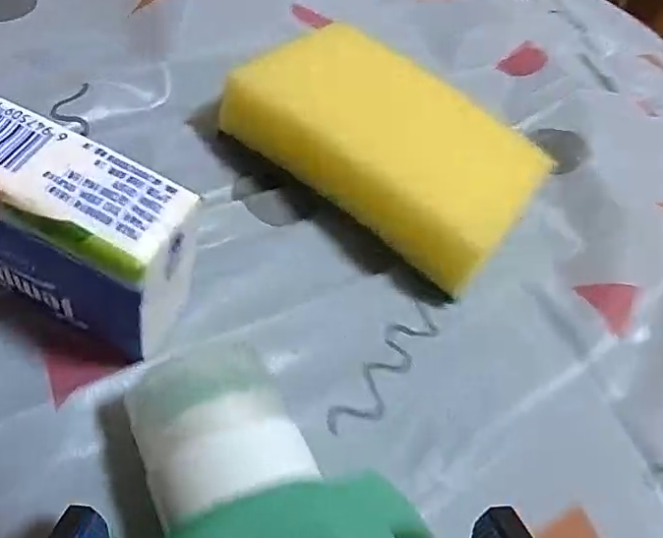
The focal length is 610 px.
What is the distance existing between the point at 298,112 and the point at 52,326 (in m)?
0.097

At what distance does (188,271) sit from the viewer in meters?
0.143

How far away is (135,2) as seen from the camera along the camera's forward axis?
22.6 cm

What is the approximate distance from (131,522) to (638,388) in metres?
0.174

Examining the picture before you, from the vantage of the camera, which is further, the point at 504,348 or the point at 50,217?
the point at 504,348

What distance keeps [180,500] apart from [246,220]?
0.101 m

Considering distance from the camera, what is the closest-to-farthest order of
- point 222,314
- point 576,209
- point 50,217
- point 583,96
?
point 50,217 → point 222,314 → point 576,209 → point 583,96

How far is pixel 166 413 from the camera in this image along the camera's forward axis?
0.117m

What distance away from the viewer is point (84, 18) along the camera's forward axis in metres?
0.227

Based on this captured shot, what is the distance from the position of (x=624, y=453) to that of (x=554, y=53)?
0.229 metres

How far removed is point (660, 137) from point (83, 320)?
1.107 ft

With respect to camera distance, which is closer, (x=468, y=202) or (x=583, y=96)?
(x=468, y=202)

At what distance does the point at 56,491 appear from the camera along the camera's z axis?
0.403 ft

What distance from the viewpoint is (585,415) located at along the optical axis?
0.609 feet

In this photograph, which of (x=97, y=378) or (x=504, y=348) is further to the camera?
(x=504, y=348)

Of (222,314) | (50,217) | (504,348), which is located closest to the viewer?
(50,217)

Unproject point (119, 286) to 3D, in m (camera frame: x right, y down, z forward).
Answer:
(-0.042, 0.003, 0.117)

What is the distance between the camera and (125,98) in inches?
7.94

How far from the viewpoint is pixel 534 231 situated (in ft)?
0.753

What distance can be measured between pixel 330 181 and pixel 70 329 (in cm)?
8.9

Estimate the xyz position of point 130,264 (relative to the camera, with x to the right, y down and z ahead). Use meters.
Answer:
(-0.038, -0.001, 0.110)

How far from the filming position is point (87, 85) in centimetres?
20.1

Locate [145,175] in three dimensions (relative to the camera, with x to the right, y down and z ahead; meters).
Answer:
(-0.038, -0.020, 0.120)
